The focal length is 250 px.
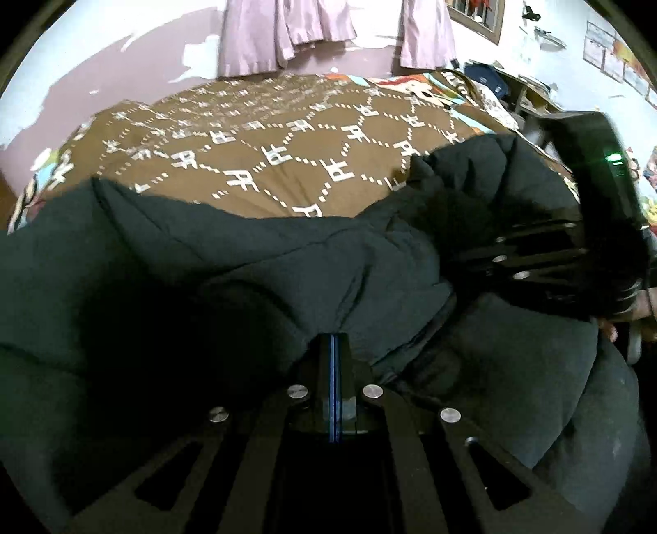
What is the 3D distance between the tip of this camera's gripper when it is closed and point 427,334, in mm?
55

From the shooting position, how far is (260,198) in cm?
19.5

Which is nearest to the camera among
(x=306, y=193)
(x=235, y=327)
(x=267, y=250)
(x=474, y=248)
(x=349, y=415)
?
(x=349, y=415)

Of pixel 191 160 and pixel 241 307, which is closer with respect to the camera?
pixel 241 307

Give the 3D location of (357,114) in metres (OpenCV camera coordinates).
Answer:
(0.037, -0.223, 0.291)

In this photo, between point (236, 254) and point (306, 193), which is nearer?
point (236, 254)

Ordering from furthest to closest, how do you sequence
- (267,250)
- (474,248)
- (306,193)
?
(306,193) > (474,248) > (267,250)

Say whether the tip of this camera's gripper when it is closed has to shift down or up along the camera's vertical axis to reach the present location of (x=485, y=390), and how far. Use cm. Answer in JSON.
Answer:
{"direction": "down", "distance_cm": 2.1}

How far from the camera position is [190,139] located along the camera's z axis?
229mm

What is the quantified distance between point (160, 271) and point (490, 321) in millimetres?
183

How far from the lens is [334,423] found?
6.9 centimetres

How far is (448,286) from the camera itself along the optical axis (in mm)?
150

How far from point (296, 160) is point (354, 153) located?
6.4 centimetres

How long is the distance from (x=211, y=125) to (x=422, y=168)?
0.962 ft

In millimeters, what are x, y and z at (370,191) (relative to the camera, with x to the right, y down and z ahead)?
(39, -84, 231)

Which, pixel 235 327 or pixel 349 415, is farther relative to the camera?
pixel 235 327

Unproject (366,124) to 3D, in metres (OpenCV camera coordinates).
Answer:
(0.047, -0.199, 0.281)

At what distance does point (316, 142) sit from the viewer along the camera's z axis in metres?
0.255

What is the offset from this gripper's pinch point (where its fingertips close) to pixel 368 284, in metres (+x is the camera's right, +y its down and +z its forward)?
(0.021, -0.031, 0.002)

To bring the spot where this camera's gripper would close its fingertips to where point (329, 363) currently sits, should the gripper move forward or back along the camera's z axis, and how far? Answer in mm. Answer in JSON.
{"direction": "back", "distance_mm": 37}

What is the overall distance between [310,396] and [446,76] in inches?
49.39

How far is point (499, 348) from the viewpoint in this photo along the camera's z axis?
0.112 meters

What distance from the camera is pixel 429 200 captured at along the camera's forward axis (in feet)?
0.613

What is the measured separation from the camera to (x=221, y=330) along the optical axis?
10.3cm

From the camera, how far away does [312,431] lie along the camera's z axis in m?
0.066

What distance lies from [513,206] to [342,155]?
18.0 cm

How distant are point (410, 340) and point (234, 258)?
0.101 metres
